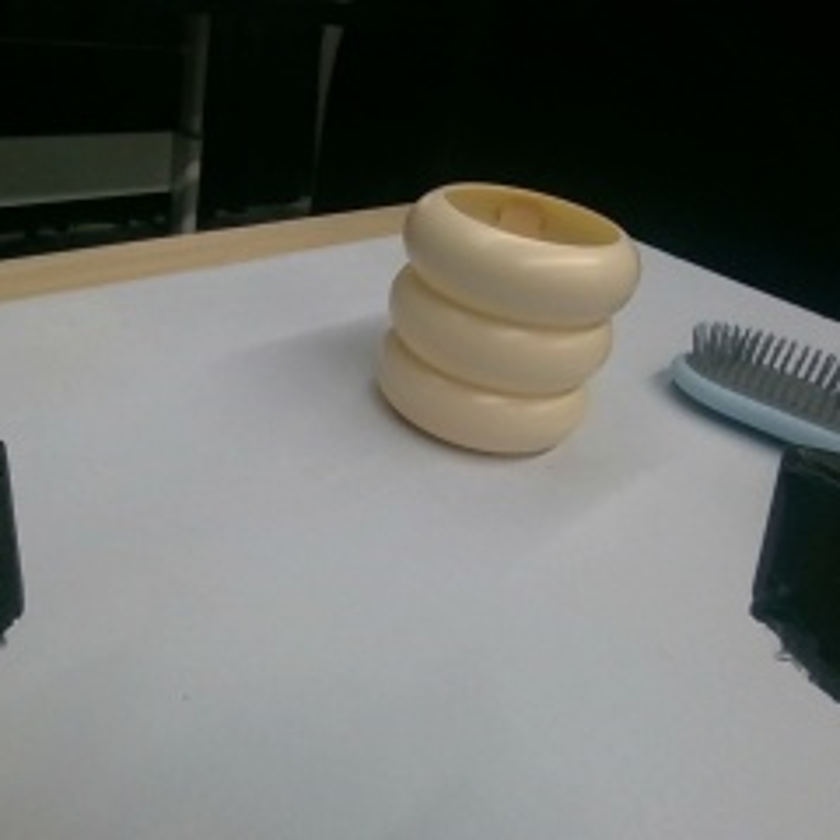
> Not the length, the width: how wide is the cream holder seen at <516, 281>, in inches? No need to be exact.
4 inches.
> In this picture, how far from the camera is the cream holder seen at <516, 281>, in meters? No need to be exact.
0.30 meters.
